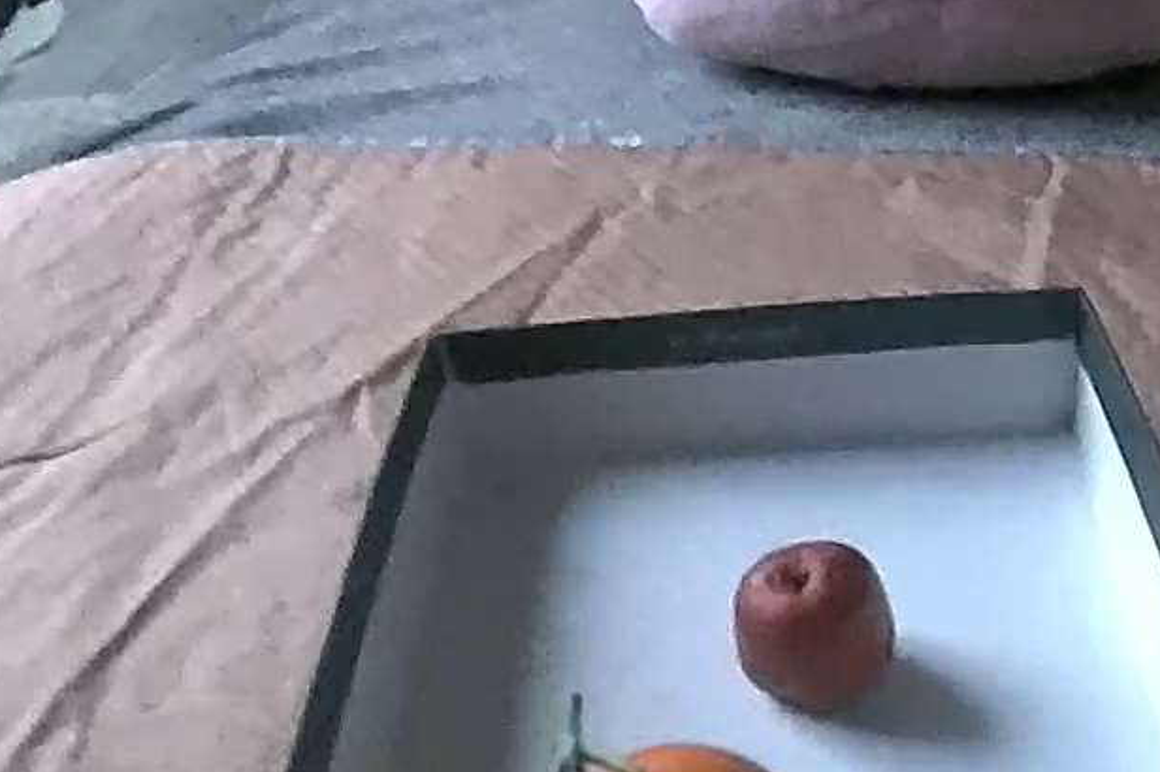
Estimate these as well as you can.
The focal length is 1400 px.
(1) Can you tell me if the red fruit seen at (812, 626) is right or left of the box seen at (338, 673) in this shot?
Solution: right
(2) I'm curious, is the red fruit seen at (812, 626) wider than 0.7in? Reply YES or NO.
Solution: YES
